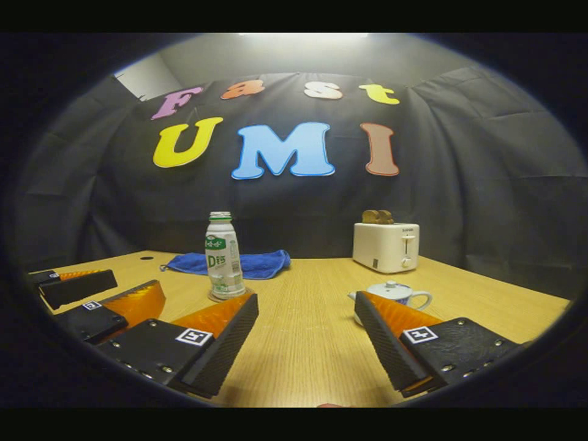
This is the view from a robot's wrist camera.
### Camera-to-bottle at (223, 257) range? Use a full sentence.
The bottle at (223, 257) sits 30.4 cm from the camera.

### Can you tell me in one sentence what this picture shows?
A fisheye view from a gripper shows a wooden table with a bottle, a blue cloth, a toaster holding bread and a small teapot, in front of a black backdrop with colorful letters spelling "Fast UMI".

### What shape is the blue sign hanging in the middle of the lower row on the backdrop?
The letter M

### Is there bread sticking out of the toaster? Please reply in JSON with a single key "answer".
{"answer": "yes"}

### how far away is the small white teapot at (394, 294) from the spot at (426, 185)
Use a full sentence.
Measured point to point, the spot at (426, 185) and the small white teapot at (394, 294) are 70.2 cm apart.

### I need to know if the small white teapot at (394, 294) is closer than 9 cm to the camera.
No

